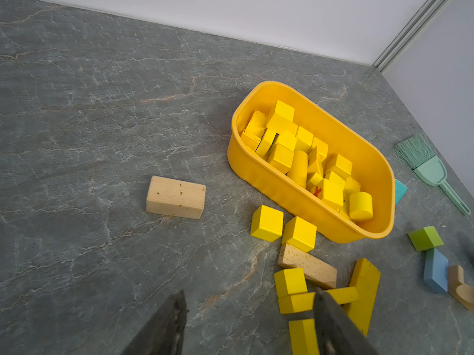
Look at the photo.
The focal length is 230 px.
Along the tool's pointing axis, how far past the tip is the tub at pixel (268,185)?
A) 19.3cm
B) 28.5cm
A
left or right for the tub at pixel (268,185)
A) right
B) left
A
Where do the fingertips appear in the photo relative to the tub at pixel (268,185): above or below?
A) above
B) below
B
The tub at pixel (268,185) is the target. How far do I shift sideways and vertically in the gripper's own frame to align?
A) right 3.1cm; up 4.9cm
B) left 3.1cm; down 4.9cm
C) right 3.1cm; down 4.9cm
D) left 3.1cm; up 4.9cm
C
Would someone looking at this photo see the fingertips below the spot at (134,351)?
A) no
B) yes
A
